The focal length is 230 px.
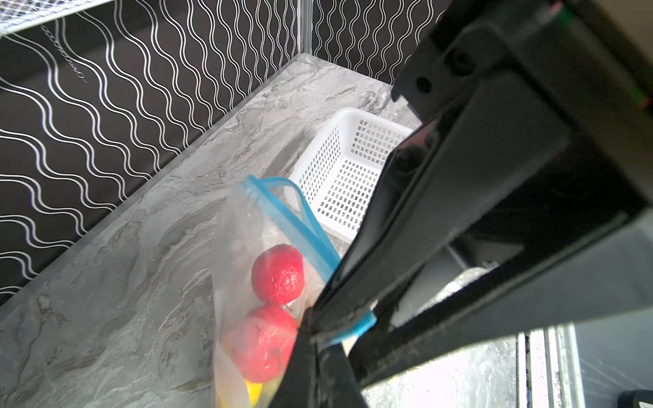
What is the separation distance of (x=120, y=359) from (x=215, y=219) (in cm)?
22.2

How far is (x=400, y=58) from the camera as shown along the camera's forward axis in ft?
2.381

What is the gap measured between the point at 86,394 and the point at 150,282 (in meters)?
0.133

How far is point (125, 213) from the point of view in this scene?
43.1cm

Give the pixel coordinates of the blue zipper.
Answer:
(282, 211)

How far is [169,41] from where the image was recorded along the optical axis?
0.437 metres

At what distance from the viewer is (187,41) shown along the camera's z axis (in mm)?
467

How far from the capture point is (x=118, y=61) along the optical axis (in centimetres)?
37.8

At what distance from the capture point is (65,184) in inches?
14.73

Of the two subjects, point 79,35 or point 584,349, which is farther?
point 584,349

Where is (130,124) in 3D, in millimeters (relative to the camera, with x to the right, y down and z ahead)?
(-358, -115, 429)

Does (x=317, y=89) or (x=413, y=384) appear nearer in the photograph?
(x=413, y=384)

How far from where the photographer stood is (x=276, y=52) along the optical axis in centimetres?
73.2

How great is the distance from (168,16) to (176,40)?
0.036 meters

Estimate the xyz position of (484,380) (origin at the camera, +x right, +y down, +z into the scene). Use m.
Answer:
(0.241, 0.262, 0.336)

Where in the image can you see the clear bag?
(236, 247)

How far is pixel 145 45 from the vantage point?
0.404m

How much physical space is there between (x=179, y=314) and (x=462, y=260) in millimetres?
405

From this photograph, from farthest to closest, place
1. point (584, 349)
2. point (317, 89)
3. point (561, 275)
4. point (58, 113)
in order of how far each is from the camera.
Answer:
point (317, 89)
point (584, 349)
point (58, 113)
point (561, 275)
